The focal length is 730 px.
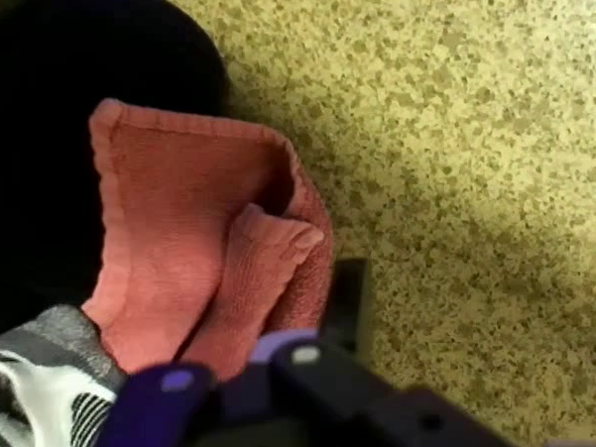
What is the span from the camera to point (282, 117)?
0.379m

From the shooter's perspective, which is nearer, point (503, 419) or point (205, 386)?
point (205, 386)

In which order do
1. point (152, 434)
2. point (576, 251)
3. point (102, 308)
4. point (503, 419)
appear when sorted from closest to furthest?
1. point (152, 434)
2. point (102, 308)
3. point (576, 251)
4. point (503, 419)

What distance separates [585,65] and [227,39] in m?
0.180

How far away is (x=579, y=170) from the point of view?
1.090ft

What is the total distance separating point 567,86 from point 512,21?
0.135 ft

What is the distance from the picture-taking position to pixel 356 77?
36.3 centimetres

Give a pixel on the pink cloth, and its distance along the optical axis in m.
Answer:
(174, 218), 0.341 m

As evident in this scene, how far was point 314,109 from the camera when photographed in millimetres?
373

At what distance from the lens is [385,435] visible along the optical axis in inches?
3.50

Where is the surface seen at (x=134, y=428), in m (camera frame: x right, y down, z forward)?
(-0.021, 0.027, 0.102)

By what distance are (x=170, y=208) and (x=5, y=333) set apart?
95 mm

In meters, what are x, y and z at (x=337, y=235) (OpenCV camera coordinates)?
(0.021, 0.006, 0.379)

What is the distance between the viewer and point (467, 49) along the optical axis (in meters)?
0.343

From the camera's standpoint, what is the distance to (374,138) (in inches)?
14.36

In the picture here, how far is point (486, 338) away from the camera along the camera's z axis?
36.0cm

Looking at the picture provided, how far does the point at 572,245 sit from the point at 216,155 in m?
0.176

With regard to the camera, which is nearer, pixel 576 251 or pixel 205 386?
pixel 205 386
